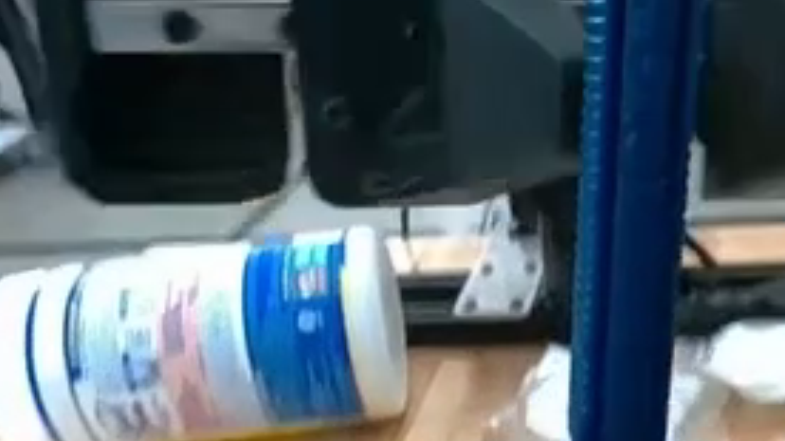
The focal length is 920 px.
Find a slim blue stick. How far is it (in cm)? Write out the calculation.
Location: (632, 183)
Edge pixels: (578, 215), (683, 219)
Size in pixels = sqrt((683 - 578)^2 + (219 - 215)^2) = 105 px
Physical size: about 1.0 cm
Depth = focal length * physical size / size in pixels = 920 * 1.0 / 105 = 8.8 cm
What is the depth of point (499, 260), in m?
0.633
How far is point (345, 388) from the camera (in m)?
0.479
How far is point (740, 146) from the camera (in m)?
0.138
